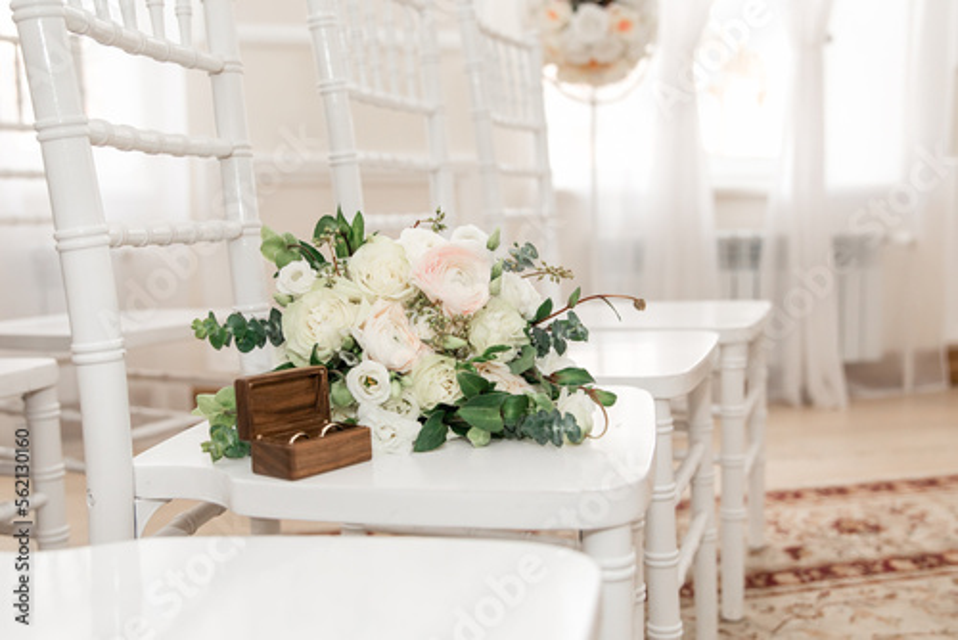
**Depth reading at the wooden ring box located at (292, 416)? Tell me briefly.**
Somewhere near 1196 mm.

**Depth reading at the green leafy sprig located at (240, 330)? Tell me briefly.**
Somewhere near 1258 mm.

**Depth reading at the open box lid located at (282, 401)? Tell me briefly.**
Somewhere near 1190 mm.

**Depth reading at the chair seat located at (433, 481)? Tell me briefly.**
Somewhere near 1144 mm.

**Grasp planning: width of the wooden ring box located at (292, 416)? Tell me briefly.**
I'd say 89 mm.

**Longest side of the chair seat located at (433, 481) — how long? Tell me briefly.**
Looks like 370 mm.

